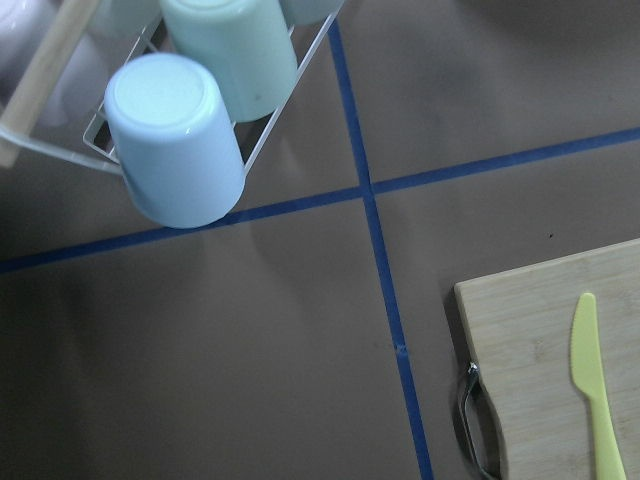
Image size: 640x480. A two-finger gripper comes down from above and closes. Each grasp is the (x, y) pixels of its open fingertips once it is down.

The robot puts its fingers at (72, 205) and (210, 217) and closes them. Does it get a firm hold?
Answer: No

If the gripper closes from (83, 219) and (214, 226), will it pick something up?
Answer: No

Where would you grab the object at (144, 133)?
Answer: [[105, 138], [243, 154]]

